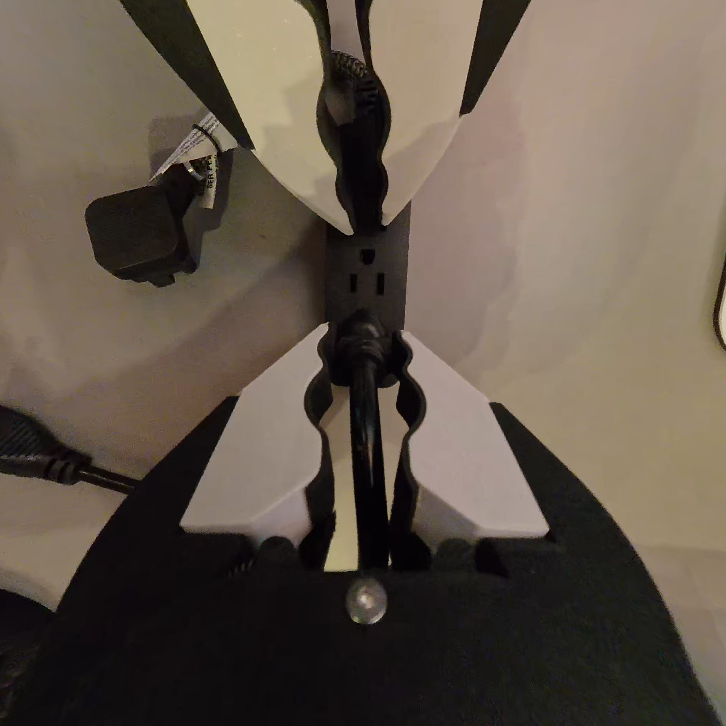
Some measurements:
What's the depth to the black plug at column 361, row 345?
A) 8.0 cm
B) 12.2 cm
B) 12.2 cm
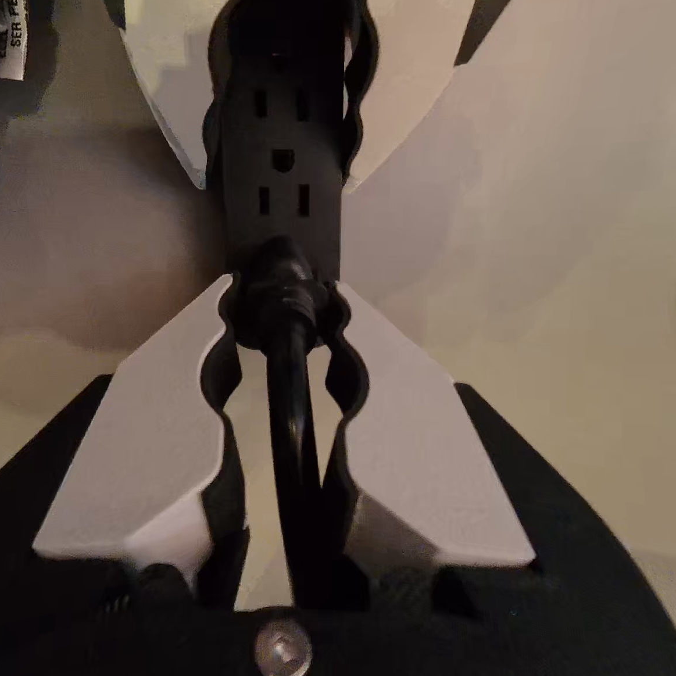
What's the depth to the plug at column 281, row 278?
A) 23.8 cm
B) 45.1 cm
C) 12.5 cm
C) 12.5 cm
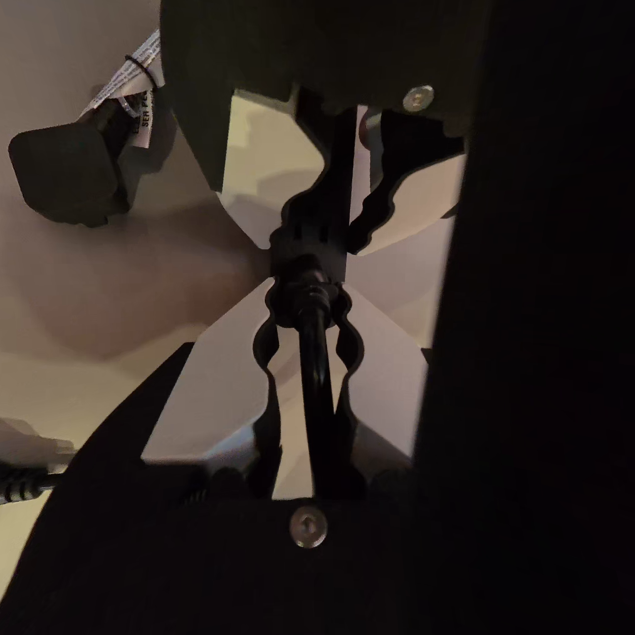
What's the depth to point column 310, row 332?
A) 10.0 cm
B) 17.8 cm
A) 10.0 cm
